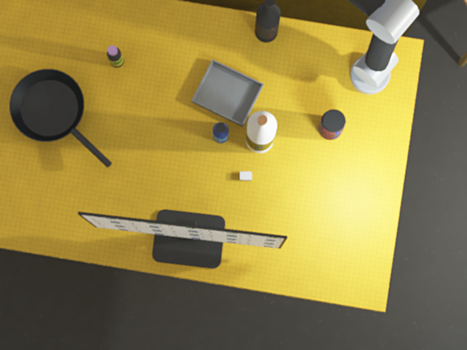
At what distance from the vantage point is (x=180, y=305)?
3.905 meters

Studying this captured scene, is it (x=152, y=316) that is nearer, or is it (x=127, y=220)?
(x=127, y=220)

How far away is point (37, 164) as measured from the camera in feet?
10.355

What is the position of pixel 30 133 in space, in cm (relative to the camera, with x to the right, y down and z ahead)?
(-65.2, -13.5, 315.1)

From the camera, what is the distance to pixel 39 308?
12.799ft

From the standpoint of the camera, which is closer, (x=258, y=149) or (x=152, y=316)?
(x=258, y=149)

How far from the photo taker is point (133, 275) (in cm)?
392.2

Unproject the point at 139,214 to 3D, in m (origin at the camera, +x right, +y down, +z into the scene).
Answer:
(-0.301, 0.124, 3.133)

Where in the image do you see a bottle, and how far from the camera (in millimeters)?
(267, 21), 3022 millimeters

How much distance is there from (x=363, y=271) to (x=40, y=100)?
3.857ft

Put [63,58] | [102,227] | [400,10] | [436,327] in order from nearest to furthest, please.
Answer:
[400,10]
[102,227]
[63,58]
[436,327]

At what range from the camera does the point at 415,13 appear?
2.626 m

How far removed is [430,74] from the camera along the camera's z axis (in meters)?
4.054

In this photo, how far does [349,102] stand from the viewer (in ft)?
10.472

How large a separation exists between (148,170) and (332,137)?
59.7 cm

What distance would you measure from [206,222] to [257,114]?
0.415 metres

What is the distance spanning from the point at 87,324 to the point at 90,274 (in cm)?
19.9

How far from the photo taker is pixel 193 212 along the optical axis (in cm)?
312.6
